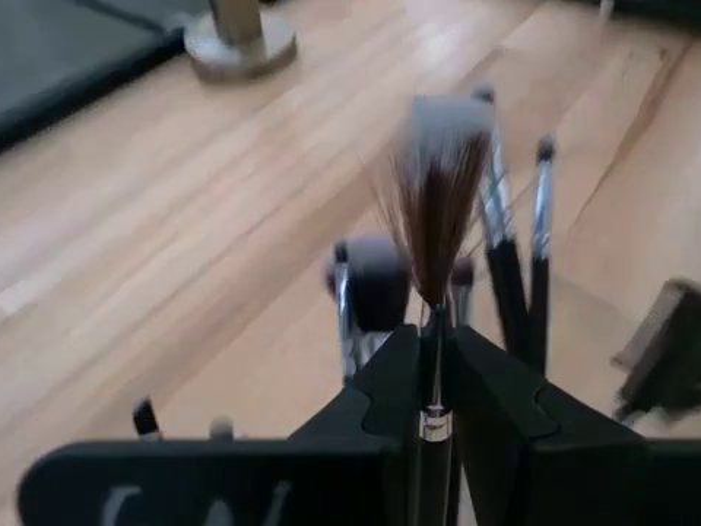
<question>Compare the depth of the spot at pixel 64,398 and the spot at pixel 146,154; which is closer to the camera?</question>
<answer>the spot at pixel 64,398</answer>
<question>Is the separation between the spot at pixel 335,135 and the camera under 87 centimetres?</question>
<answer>yes</answer>
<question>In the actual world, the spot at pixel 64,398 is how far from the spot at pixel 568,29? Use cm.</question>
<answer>47.6 centimetres</answer>
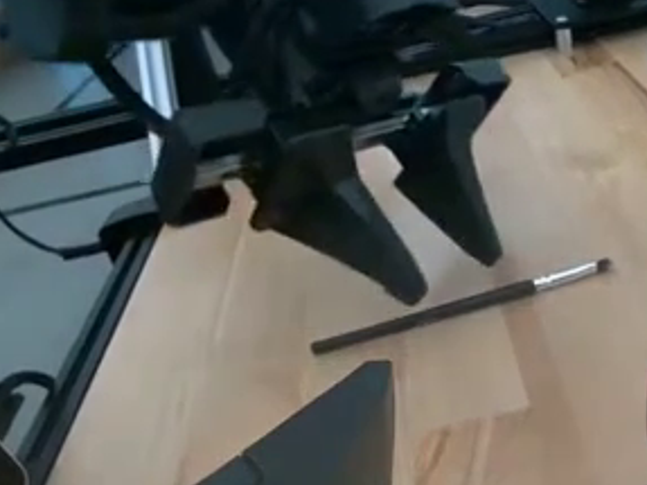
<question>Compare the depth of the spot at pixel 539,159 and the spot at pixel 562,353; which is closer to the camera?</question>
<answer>the spot at pixel 562,353</answer>
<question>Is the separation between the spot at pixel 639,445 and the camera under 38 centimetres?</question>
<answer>yes</answer>
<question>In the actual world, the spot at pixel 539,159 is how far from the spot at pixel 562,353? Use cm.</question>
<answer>17.8 centimetres</answer>
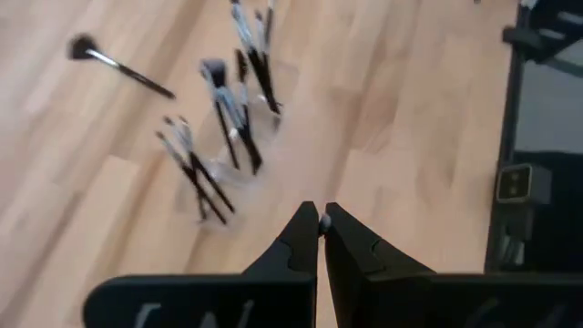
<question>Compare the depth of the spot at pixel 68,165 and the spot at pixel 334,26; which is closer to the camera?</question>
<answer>the spot at pixel 68,165</answer>
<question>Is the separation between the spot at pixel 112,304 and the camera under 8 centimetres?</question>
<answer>yes</answer>
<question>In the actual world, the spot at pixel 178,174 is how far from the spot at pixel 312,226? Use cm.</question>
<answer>30.1 centimetres</answer>
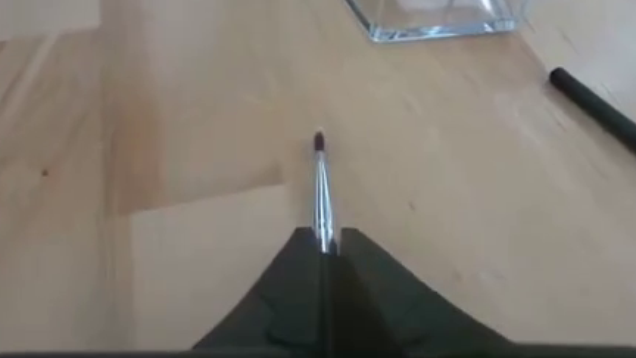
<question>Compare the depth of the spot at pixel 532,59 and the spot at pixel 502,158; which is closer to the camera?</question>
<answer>the spot at pixel 502,158</answer>
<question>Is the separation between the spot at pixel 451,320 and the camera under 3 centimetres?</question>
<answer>no</answer>
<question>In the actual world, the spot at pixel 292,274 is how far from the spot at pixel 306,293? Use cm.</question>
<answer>1.0 centimetres</answer>
